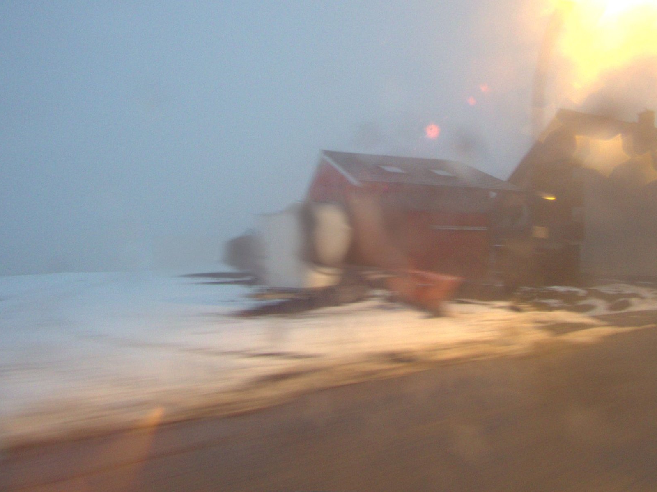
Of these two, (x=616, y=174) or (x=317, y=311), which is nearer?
(x=317, y=311)

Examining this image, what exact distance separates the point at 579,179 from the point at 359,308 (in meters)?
24.3

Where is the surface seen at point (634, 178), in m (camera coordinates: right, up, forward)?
(17.88, 3.77, 24.04)

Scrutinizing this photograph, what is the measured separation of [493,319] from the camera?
6.99 m

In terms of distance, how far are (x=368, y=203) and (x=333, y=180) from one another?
3008 mm

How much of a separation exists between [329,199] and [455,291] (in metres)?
10.9

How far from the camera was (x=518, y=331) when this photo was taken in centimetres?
662

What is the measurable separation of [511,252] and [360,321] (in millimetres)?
11763

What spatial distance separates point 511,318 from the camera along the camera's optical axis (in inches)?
271

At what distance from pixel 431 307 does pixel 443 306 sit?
0.27 m

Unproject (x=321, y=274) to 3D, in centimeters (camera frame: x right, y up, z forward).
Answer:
(-18, -66, 987)

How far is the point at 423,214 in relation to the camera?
2094cm

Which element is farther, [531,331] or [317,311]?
[317,311]

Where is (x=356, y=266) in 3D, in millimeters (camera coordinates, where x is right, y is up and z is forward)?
(753, -534, 10999)

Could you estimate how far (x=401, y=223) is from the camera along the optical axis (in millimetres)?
20560

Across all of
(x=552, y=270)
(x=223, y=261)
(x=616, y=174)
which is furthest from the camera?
(x=616, y=174)

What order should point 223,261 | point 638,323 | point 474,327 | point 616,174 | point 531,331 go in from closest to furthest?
1. point 531,331
2. point 474,327
3. point 638,323
4. point 223,261
5. point 616,174

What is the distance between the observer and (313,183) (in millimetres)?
25783

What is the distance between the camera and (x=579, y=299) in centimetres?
1458

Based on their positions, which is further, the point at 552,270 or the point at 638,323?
the point at 552,270

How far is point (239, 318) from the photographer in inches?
340

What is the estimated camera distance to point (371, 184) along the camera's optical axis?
20.0 m

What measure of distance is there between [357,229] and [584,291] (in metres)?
9.36
